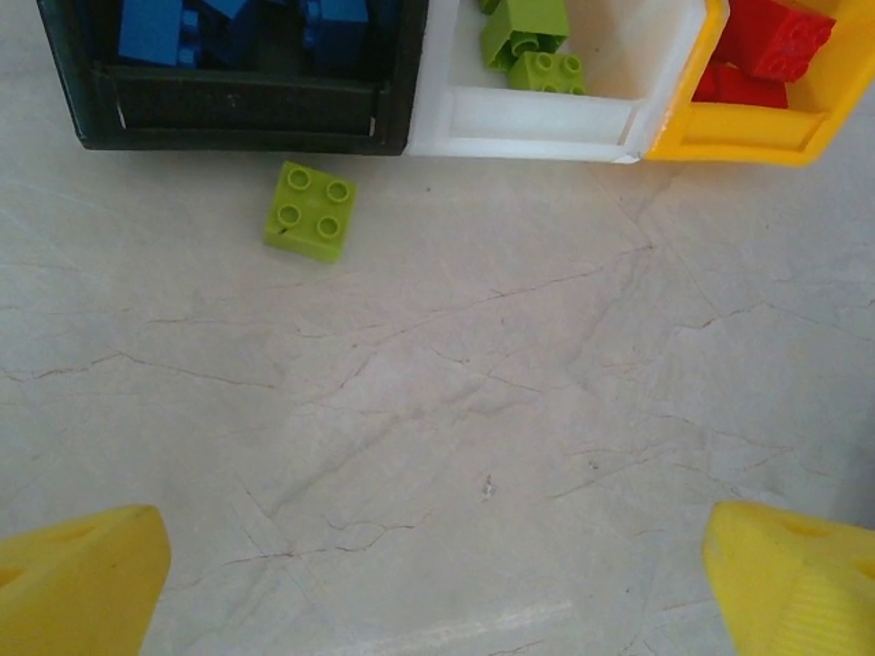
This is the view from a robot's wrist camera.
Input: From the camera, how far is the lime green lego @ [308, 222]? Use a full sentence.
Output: The lime green lego @ [308, 222] lies at roughly 0.22 metres from the camera.
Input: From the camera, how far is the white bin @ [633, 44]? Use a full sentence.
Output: The white bin @ [633, 44] lies at roughly 0.25 metres from the camera.
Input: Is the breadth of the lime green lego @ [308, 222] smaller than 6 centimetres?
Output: Yep
